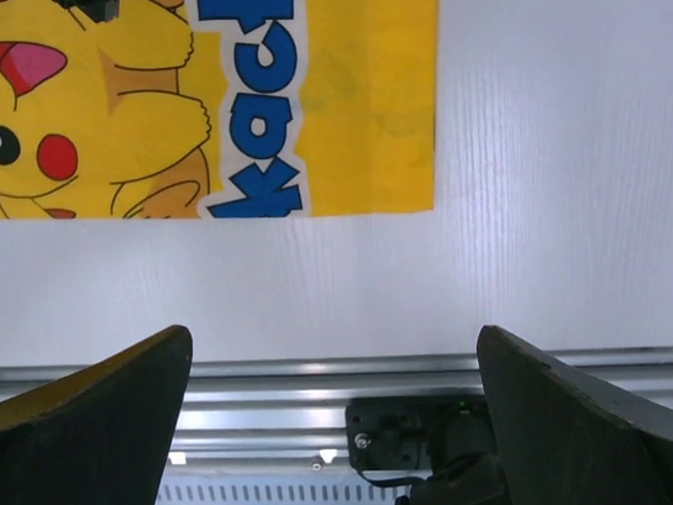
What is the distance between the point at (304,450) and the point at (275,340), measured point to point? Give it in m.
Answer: 0.111
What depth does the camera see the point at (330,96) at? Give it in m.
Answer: 0.341
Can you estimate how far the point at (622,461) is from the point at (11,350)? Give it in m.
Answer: 0.496
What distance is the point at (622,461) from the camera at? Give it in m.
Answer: 0.072
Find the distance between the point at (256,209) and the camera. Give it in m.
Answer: 0.371
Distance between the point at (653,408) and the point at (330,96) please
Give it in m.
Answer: 0.299
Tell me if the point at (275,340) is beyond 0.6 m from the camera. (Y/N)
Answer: N.
